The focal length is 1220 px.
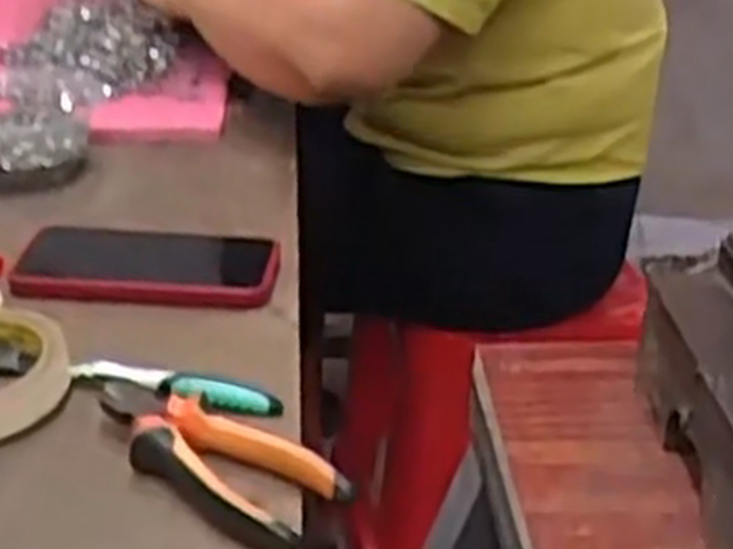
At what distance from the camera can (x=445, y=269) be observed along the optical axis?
4.265ft

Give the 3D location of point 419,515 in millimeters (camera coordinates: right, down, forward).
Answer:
(61, 277, 1427)

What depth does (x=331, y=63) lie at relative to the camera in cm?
101.7

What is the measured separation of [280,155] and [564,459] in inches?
15.58

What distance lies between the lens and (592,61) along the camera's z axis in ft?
3.688

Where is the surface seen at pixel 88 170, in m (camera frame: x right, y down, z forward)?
(-0.219, -0.082, 0.956)

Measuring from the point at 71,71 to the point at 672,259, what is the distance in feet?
5.152

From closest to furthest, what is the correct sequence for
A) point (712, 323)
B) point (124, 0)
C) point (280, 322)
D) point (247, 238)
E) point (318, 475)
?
point (318, 475) < point (712, 323) < point (280, 322) < point (247, 238) < point (124, 0)

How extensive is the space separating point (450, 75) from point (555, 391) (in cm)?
42.4

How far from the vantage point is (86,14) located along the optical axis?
4.090 feet

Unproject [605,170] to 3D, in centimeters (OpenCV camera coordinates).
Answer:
(23.3, -10.2, 118.3)

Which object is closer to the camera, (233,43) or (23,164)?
(23,164)

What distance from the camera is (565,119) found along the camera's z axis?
112.8 cm

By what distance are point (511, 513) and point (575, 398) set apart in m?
0.102

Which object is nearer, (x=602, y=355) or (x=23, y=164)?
(x=602, y=355)

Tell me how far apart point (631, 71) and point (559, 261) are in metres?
0.230

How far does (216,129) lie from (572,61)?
13.32 inches

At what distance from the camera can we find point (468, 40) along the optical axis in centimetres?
106.2

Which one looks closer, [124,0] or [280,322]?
[280,322]

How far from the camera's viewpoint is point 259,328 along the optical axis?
2.507 ft

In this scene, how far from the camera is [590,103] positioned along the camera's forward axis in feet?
3.731

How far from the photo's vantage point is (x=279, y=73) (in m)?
1.034

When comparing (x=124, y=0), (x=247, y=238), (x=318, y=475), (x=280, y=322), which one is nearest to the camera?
(x=318, y=475)
